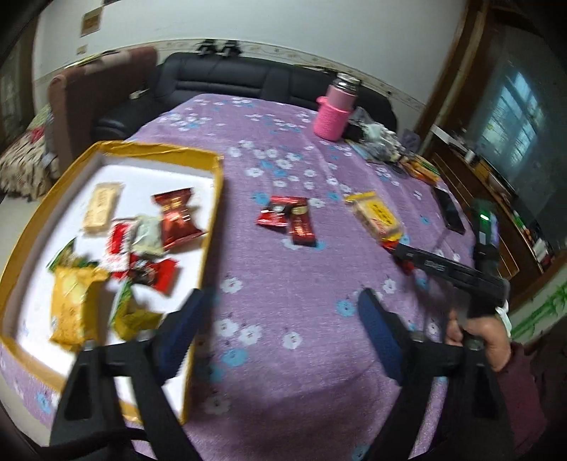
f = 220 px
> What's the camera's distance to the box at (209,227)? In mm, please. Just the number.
194
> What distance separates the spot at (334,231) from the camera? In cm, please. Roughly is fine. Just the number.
30
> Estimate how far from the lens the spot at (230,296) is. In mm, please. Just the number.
198
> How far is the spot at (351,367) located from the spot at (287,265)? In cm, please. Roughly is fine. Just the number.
13
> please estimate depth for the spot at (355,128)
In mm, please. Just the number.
534
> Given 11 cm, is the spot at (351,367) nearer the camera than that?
No.
